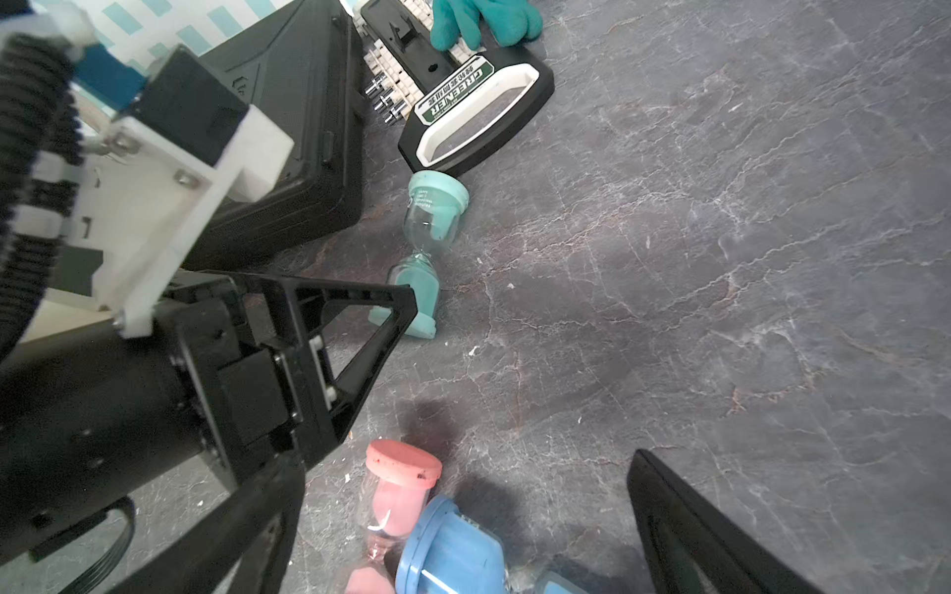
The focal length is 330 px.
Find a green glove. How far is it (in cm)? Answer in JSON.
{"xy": [513, 19], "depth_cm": 27.2}
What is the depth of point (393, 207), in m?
0.283
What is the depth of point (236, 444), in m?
0.112
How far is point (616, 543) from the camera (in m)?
0.161
